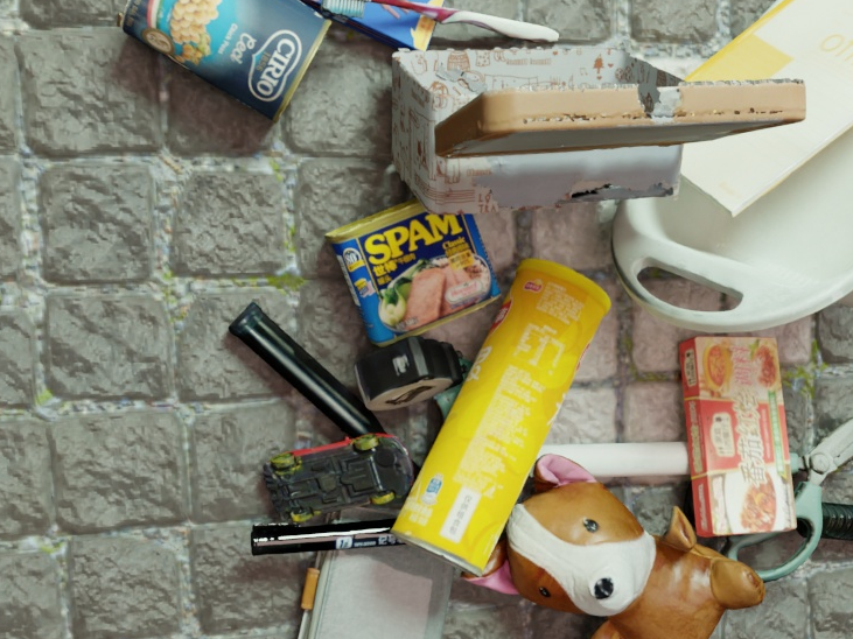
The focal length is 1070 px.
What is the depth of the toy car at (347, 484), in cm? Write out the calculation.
Edge pixels: (266, 490), (413, 464)
Actual size ≈ 10.4 cm
Size in the image = sqrt((413 - 266)^2 + (490 - 464)^2) = 149 px
Distance from the camera = focal length * actual size / size in the image = 1070 * 10.4 / 149 = 74.7 cm
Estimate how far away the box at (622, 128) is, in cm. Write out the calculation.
Edge pixels: (390, 120), (805, 112)
Actual size ≈ 25.1 cm
Size in the image = sqrt((805 - 390)^2 + (120 - 112)^2) = 415 px
Distance from the camera = focal length * actual size / size in the image = 1070 * 25.1 / 415 = 64.7 cm
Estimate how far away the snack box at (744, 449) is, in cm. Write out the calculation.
Edge pixels: (727, 336), (747, 534)
Actual size ≈ 15.4 cm
Size in the image = sqrt((747 - 727)^2 + (534 - 336)^2) = 199 px
Distance from the camera = focal length * actual size / size in the image = 1070 * 15.4 / 199 = 82.8 cm
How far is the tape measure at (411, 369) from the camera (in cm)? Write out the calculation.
Edge pixels: (361, 397), (467, 361)
Actual size ≈ 7.8 cm
Size in the image = sqrt((467 - 361)^2 + (397 - 361)^2) = 112 px
Distance from the camera = focal length * actual size / size in the image = 1070 * 7.8 / 112 = 74.5 cm
